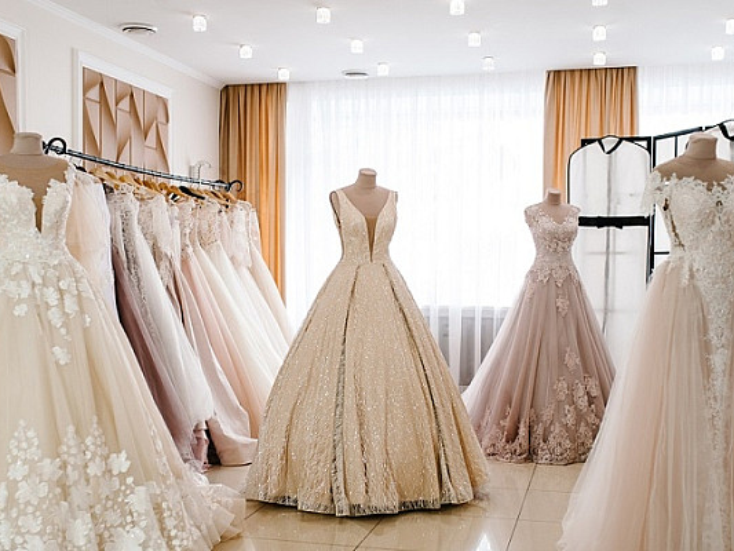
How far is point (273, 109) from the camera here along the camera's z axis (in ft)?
25.9

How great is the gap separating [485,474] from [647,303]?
4.41 ft

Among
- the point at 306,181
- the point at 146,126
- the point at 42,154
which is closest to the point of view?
the point at 42,154

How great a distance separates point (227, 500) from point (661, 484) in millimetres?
1783

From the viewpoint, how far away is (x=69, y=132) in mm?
5641

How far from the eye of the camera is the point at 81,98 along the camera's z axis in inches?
225

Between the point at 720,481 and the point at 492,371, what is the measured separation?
2.49 metres

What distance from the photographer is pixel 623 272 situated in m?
5.95

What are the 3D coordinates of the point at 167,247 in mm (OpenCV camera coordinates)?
(-1206, -171, 5587)

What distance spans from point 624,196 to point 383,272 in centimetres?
225

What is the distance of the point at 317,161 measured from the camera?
7870 millimetres

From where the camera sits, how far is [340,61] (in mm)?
6955

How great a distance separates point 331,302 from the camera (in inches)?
171

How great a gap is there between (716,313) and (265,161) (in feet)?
17.1

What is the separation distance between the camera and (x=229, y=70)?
7.36m

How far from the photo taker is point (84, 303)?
3.45 m

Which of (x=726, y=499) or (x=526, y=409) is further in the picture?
(x=526, y=409)

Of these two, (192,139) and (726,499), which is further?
(192,139)

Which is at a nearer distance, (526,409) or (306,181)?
(526,409)

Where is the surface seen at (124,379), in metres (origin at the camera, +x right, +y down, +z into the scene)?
(-0.89, 0.38, 3.41)

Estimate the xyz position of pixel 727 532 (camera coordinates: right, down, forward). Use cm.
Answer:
(119, 85, 308)

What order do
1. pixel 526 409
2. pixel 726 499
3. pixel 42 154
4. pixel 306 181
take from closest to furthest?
pixel 726 499
pixel 42 154
pixel 526 409
pixel 306 181

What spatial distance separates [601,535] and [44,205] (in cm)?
238
